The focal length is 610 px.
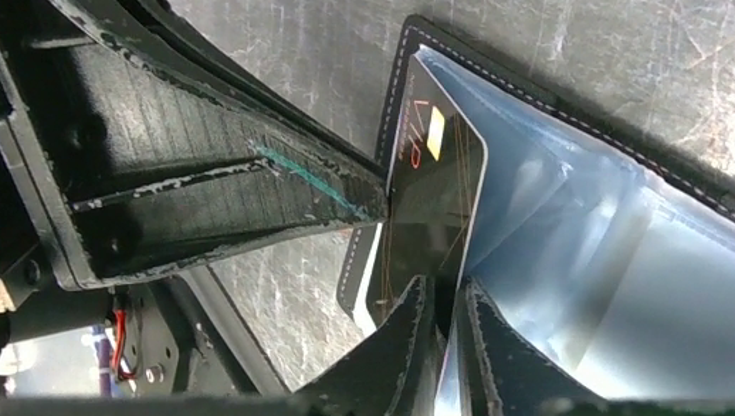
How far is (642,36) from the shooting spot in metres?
0.123

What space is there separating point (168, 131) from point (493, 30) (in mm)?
87

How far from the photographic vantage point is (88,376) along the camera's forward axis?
1.657 feet

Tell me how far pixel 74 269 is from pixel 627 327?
0.450 feet

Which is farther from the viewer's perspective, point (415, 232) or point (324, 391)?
point (415, 232)

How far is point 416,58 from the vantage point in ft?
0.562

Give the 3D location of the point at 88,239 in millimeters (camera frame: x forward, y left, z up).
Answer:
(165, 69, -8)

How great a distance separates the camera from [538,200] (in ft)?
0.469

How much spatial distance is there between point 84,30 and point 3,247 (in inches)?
2.28

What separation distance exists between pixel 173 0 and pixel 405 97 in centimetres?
18.1

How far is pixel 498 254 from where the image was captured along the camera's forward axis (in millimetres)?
151

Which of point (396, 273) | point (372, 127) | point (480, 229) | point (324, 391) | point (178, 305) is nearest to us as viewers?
point (324, 391)

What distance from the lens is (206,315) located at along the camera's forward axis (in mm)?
328

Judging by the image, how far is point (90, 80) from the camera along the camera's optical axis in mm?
158

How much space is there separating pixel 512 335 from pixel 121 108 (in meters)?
0.114

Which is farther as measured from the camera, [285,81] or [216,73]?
[285,81]

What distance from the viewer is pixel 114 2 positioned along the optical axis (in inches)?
6.13

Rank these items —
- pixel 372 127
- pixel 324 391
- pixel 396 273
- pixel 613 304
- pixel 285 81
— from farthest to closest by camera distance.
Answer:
1. pixel 285 81
2. pixel 372 127
3. pixel 396 273
4. pixel 613 304
5. pixel 324 391

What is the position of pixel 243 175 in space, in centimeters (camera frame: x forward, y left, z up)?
(17.0, 3.2, 0.9)

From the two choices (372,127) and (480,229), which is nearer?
(480,229)

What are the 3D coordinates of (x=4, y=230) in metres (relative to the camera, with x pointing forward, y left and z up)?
(0.162, 0.087, -0.006)

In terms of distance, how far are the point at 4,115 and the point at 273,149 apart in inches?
2.33

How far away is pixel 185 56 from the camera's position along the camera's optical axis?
16.9 cm
